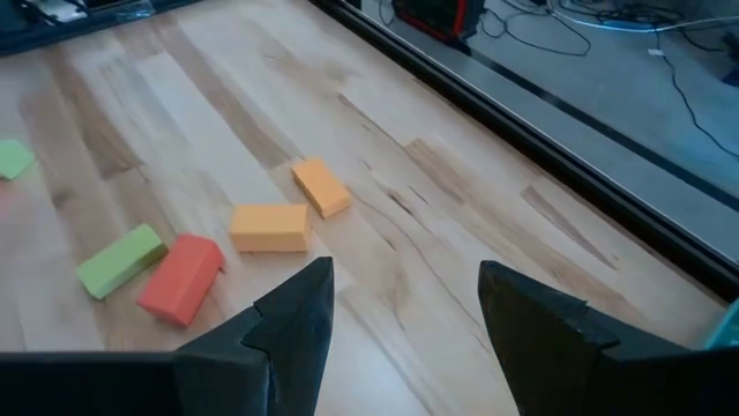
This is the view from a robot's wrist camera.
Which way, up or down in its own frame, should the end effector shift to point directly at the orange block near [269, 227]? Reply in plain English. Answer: In the tool frame, the vertical direction toward the orange block near [269, 227] is down.
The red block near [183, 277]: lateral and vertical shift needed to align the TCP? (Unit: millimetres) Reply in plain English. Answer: Lining the jaws up with the red block near [183, 277] requires a translation of 151 mm left and 85 mm down.
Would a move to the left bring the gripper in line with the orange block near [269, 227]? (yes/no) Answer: Yes
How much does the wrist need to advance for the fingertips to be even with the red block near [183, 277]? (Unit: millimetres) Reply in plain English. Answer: The forward offset of the red block near [183, 277] from the gripper's fingertips along the approach axis is 140 mm.
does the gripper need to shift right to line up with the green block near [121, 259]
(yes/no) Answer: No
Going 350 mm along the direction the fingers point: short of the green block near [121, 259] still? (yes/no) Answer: No
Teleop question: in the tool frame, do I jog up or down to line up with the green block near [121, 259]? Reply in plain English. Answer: In the gripper's own frame, the vertical direction toward the green block near [121, 259] is down.
